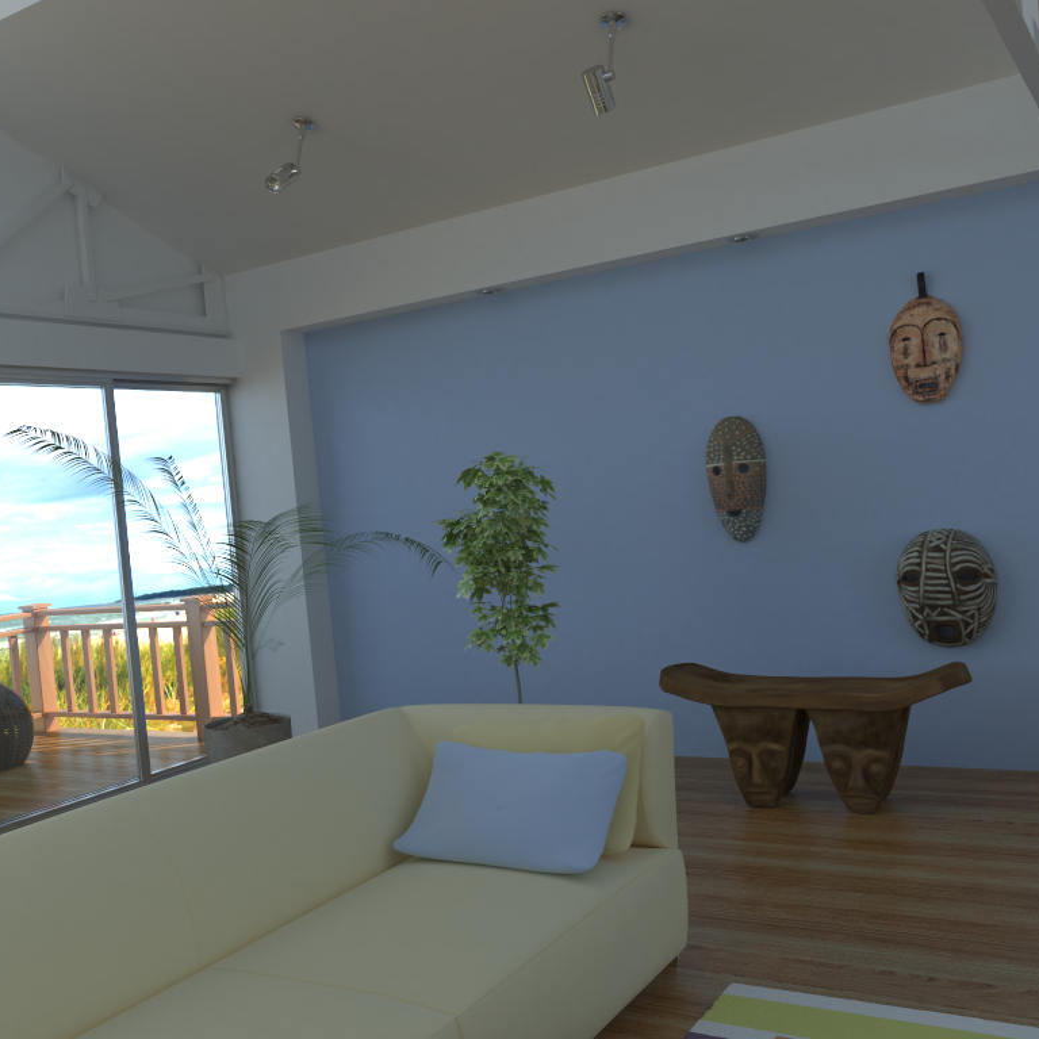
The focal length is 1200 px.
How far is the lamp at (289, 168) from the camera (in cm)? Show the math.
Endpoints: (309, 118), (274, 192)
Actual span ≈ 34.5 cm
Span in the image = √((309 − 274)² + (192 − 118)²) = 82 px
Depth = focal length × actual span ÷ span in the image = 1200 × 34.5 ÷ 82 = 504.9 cm
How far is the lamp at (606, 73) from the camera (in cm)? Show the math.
Endpoints: (611, 11), (596, 115)
Actual span ≈ 36.8 cm
Span in the image = √((611 − 596)² + (115 − 11)²) = 105 px
Depth = focal length × actual span ÷ span in the image = 1200 × 36.8 ÷ 105 = 420.6 cm
